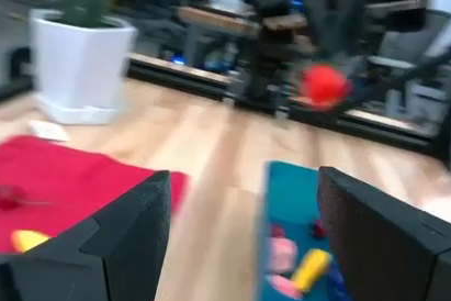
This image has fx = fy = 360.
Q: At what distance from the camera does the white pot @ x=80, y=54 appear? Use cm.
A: The distance from the camera to the white pot @ x=80, y=54 is 47.1 cm.
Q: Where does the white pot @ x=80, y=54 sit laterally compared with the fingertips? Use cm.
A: The horizontal offset in the image from the tool tip to the white pot @ x=80, y=54 is 18.3 cm left.
